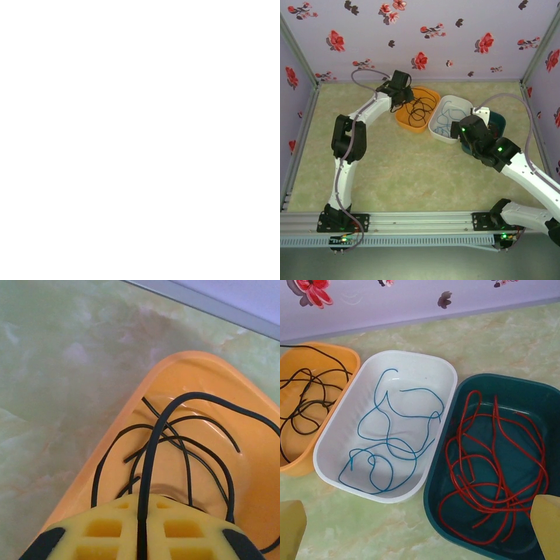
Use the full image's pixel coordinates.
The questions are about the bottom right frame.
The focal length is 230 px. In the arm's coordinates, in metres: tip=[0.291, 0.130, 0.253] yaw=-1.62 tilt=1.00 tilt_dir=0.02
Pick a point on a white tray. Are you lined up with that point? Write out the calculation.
White tray: at (417, 373)
Going straight down, the gripper lands at: (439, 544)
Offset right in the image ~ -0.018 m
Offset up in the image ~ 0.277 m
Image right, in the arm's axes = (cos(yaw), sin(yaw)) = (cos(-1.62), sin(-1.62)) = (-0.049, -0.999)
Image up, in the arm's axes = (-sin(yaw), cos(yaw)) = (0.999, -0.049)
Move = offset right * image right + offset up * image up = -0.018 * (-0.049, -0.999) + 0.277 * (0.999, -0.049) = (0.278, 0.004) m
Goal = tip + move = (0.291, 0.130) + (0.278, 0.004) = (0.569, 0.134) m
Length of the move = sqrt(0.278**2 + 0.004**2) = 0.278 m
Lined up (within 0.02 m)? 0.278 >= 0.02, so no
